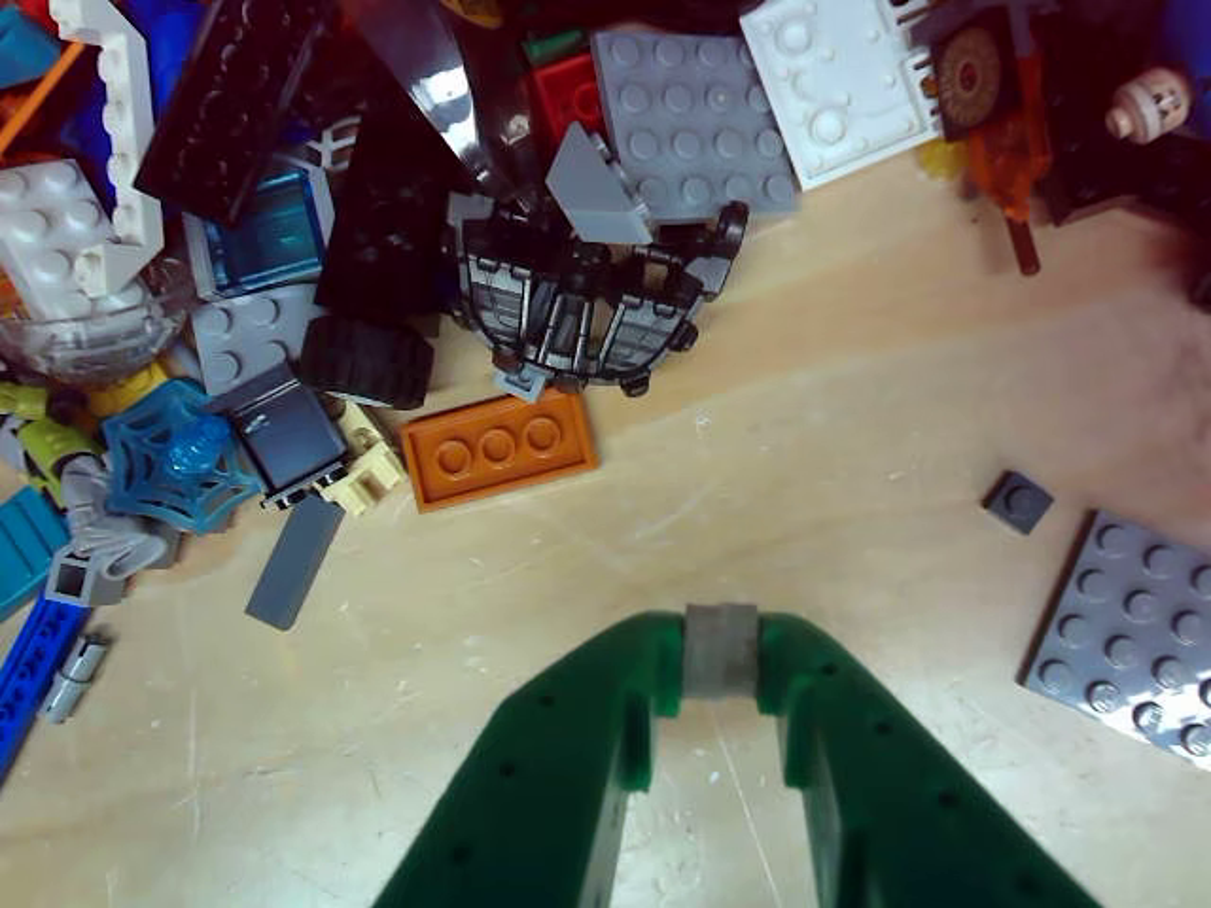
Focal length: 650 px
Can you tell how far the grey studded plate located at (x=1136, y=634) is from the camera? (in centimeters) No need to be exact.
About 14 cm.
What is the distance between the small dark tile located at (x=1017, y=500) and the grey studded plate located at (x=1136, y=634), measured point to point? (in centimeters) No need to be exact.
~4 cm
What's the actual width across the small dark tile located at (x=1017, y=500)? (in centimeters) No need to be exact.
About 1 cm.
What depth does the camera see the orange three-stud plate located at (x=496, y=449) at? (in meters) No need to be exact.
0.14 m or so.
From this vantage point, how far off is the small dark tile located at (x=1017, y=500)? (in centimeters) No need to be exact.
About 14 cm.
